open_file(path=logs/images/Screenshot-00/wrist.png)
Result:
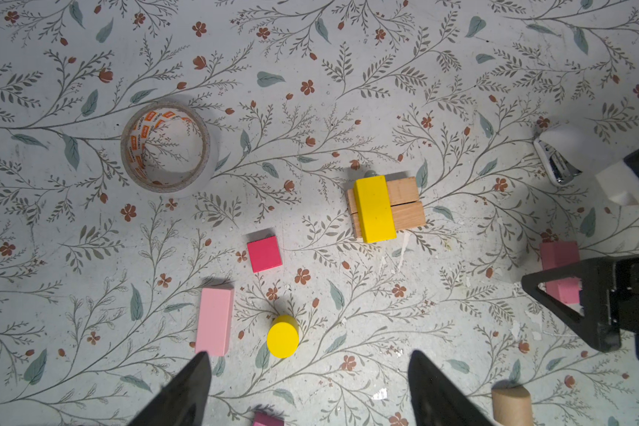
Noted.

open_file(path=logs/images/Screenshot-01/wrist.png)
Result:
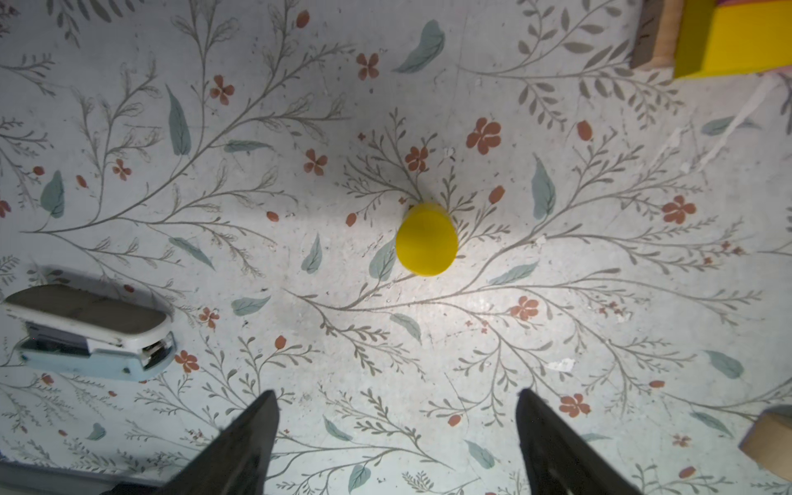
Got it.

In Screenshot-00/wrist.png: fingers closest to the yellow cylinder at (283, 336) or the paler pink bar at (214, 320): The yellow cylinder
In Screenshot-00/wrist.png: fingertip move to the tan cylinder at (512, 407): Right by 203 millimetres, down by 176 millimetres and forward by 81 millimetres
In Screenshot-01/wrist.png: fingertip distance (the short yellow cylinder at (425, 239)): 68 millimetres
